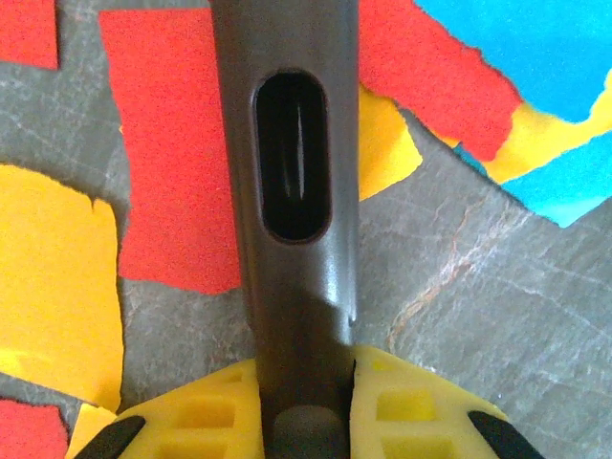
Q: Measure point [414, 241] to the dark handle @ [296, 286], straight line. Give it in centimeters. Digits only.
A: 3.7
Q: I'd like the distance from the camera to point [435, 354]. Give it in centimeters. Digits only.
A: 9.5
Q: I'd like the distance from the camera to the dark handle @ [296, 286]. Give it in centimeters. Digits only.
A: 6.4
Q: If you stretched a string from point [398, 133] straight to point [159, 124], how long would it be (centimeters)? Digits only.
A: 5.1
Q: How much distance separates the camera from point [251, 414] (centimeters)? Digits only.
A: 6.5
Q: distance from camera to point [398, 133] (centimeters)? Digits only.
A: 8.0
